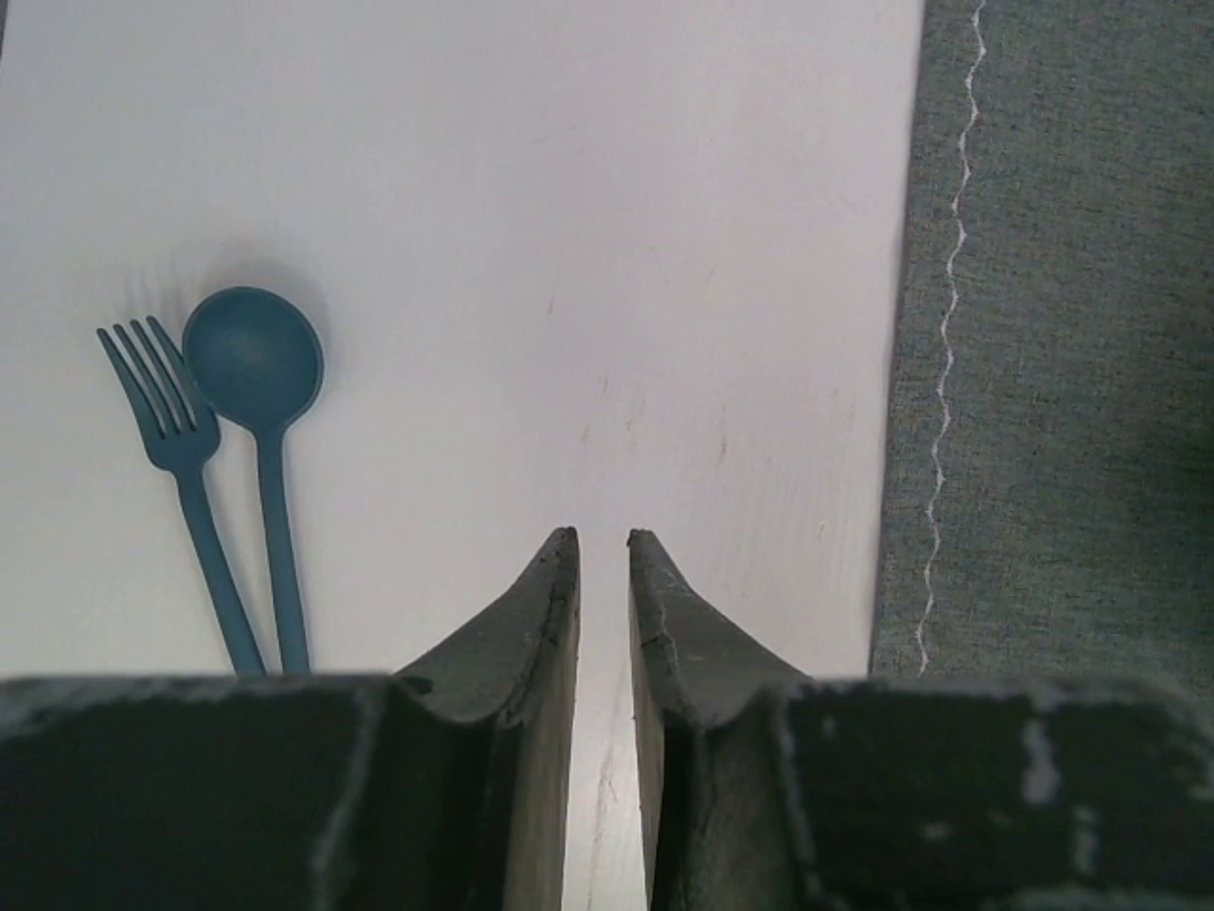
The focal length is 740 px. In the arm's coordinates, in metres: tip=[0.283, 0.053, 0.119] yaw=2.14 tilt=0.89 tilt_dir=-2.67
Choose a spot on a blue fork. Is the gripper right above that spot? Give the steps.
Blue fork: at (179, 473)
Spot straight below the gripper: (570, 513)
Offset right in the picture ≈ -0.127 m
Offset up in the picture ≈ 0.016 m
Picture right, in the arm's axes = (cos(yaw), sin(yaw)) = (cos(2.14), sin(2.14)) = (-0.539, 0.842)
Picture up, in the arm's axes = (-sin(yaw), cos(yaw)) = (-0.842, -0.539)
Move = offset right × picture right + offset up × picture up = -0.127 × (-0.539, 0.842) + 0.016 × (-0.842, -0.539) = (0.055, -0.116) m
Target = tip + move = (0.283, 0.053) + (0.055, -0.116) = (0.338, -0.063) m
Length of the move = √(0.055² + (-0.116)²) = 0.128 m
Lined up (within 0.02 m)? 0.128 ≥ 0.02, so no
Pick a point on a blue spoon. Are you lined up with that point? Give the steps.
Blue spoon: at (258, 361)
Spot straight below the gripper: (570, 513)
Offset right in the picture ≈ -0.097 m
Offset up in the picture ≈ 0.050 m
Picture right, in the arm's axes = (cos(yaw), sin(yaw)) = (cos(2.14), sin(2.14)) = (-0.539, 0.842)
Picture up, in the arm's axes = (-sin(yaw), cos(yaw)) = (-0.842, -0.539)
Move = offset right × picture right + offset up × picture up = -0.097 × (-0.539, 0.842) + 0.050 × (-0.842, -0.539) = (0.010, -0.109) m
Target = tip + move = (0.283, 0.053) + (0.010, -0.109) = (0.293, -0.056) m
Length of the move = √(0.010² + (-0.109)²) = 0.109 m
Lined up (within 0.02 m)? 0.109 ≥ 0.02, so no
